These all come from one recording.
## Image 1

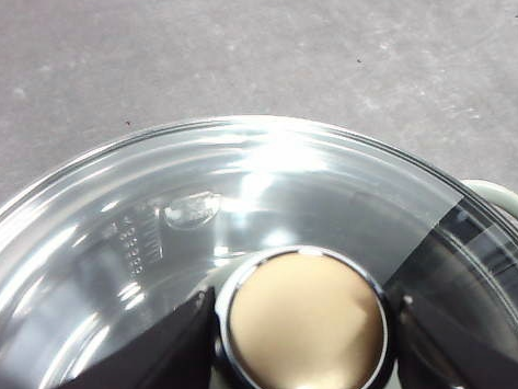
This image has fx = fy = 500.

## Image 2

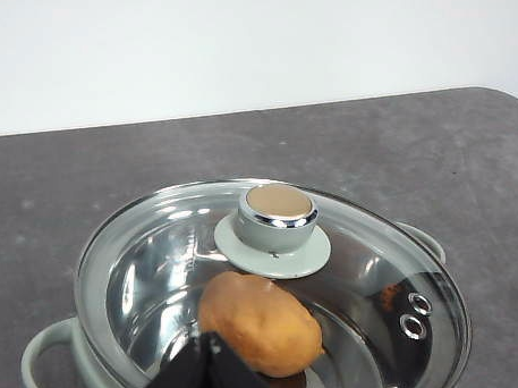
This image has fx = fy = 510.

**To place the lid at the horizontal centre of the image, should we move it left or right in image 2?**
Left

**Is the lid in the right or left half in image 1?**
Left

